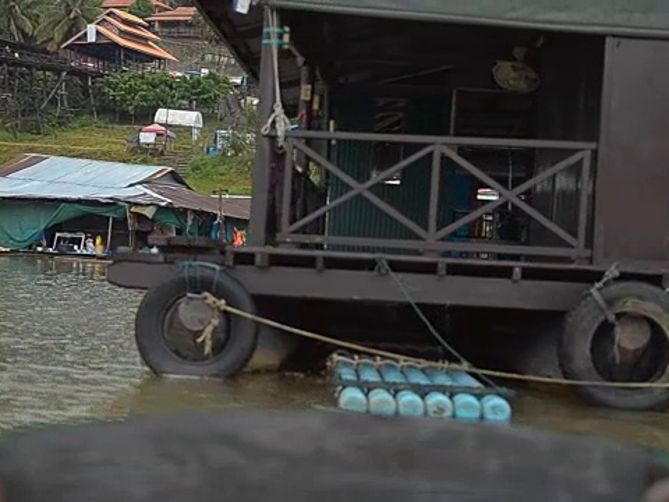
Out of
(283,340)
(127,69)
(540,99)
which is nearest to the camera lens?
(283,340)

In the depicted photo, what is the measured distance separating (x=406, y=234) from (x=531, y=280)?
4044mm

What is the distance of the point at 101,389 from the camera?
275 inches

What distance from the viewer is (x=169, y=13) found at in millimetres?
67862

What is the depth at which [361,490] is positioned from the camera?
7.54 ft

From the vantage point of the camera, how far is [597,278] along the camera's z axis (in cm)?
719

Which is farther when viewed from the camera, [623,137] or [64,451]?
[623,137]

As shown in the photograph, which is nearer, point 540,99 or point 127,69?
point 540,99

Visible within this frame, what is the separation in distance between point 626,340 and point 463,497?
4920 mm

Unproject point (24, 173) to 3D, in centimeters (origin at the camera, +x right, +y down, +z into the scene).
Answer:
(-975, -243, 3122)

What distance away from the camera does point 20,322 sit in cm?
1103

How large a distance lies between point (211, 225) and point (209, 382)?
77.0ft

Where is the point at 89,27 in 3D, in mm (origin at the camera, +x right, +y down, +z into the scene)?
(-12917, -11816, 52519)

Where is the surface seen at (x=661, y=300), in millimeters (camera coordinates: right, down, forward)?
(2200, 333, 6820)

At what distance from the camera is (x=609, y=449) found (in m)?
2.33

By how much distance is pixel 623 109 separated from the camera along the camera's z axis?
24.1 feet

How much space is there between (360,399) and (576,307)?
6.10 feet

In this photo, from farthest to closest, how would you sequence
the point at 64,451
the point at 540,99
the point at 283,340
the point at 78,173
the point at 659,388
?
the point at 78,173
the point at 540,99
the point at 283,340
the point at 659,388
the point at 64,451

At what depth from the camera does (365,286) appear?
7175 mm

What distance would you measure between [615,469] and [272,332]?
5.89 metres

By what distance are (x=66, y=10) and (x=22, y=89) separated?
520 inches

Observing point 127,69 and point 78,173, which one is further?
point 127,69

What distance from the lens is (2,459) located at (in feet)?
7.30
